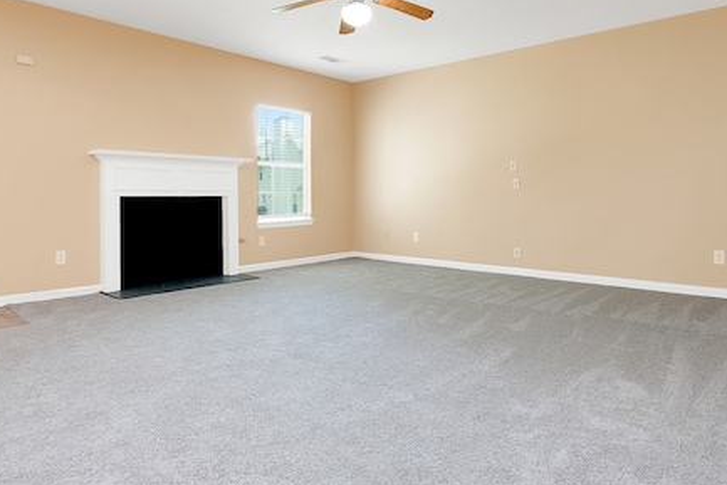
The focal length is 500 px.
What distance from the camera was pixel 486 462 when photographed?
1777 millimetres

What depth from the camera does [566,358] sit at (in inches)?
114

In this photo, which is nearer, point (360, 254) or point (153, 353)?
point (153, 353)

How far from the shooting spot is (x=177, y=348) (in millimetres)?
3027

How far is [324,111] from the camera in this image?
22.3 feet

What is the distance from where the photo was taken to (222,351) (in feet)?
9.75

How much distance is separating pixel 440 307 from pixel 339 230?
3.31 metres

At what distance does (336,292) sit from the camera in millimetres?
4703

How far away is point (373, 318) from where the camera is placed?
377cm

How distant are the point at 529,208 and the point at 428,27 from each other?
7.46 ft

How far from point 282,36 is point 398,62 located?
1.69 metres

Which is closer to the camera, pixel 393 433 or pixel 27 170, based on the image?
pixel 393 433

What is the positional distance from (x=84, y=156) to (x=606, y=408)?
14.9 ft

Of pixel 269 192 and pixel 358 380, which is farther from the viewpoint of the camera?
pixel 269 192

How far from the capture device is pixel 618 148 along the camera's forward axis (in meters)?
4.99

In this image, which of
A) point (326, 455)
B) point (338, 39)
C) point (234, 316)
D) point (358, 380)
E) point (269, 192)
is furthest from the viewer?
point (269, 192)

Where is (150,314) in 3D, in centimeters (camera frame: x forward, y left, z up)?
(387, 164, -54)

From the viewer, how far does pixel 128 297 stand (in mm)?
4432

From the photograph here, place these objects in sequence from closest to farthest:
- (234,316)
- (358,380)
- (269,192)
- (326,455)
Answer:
(326,455) < (358,380) < (234,316) < (269,192)

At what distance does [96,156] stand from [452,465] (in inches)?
168

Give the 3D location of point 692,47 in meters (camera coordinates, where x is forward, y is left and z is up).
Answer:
(4.48, -2.96, 1.77)

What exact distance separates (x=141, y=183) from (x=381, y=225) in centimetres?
331

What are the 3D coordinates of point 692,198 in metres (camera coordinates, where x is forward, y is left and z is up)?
(4.61, -2.98, 0.41)
